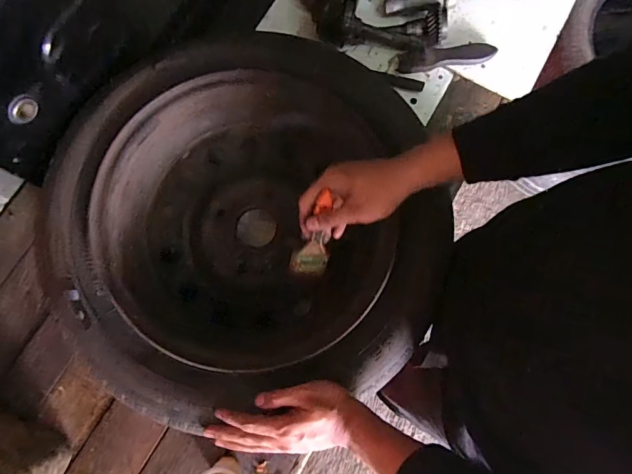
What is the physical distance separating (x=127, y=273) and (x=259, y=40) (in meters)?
0.355

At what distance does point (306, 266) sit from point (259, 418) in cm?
19.1

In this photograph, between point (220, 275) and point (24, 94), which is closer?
point (24, 94)

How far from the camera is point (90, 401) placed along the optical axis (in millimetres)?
633

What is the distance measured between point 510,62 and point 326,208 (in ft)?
1.744

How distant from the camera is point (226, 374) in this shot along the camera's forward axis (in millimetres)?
478

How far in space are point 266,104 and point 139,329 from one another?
33.7 centimetres

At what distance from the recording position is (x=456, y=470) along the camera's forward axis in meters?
0.416

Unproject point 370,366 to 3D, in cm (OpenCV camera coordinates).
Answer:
(6.6, 15.8, 49.7)

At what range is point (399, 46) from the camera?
741 millimetres

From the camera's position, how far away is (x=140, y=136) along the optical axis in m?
0.533

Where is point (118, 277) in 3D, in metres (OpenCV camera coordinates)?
(-0.244, 0.051, 0.505)

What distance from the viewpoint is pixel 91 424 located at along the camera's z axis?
62.5cm

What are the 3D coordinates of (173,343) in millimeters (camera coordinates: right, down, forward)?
(-171, 128, 490)

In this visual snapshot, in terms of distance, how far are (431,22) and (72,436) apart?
88.4cm

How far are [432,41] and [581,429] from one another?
0.631m

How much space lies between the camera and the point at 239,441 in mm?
461

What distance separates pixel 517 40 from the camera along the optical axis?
0.754 m

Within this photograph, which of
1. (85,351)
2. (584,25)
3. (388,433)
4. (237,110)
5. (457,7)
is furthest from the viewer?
(584,25)

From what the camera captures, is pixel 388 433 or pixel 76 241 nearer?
pixel 388 433

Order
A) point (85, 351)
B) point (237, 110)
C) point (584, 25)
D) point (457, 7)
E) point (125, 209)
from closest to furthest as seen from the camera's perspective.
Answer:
point (85, 351) → point (125, 209) → point (237, 110) → point (457, 7) → point (584, 25)

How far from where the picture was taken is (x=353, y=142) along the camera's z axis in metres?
0.559

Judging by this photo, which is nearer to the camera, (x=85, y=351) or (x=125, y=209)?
(x=85, y=351)
